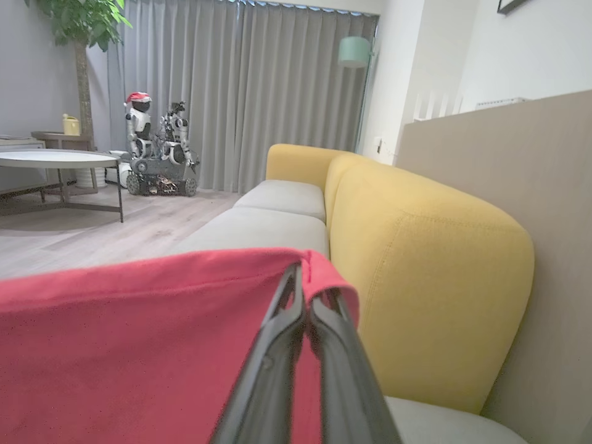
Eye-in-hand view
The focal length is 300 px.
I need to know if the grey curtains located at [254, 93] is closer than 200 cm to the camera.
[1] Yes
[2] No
2
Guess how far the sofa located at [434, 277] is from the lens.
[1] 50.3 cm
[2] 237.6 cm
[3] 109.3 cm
1
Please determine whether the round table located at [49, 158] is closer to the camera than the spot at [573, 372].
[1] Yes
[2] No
2
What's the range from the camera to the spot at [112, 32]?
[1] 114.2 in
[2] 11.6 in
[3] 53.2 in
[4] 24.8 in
1
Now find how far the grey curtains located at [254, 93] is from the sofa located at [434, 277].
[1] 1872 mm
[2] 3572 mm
2
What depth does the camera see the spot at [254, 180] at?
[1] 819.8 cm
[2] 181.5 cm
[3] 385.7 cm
3
